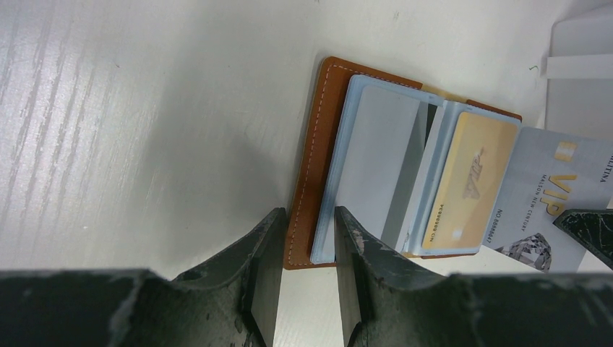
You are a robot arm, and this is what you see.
**Would a gripper starting at the right edge of the image have more or less risk of hitting the greyish card seen at (558, 177) than one at the left edge? Return JSON.**
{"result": "more"}

**If the image centre were the origin and the x-axis pointed right, would the greyish card seen at (558, 177)'s x value be negative or positive? Return JSON.**
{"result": "positive"}

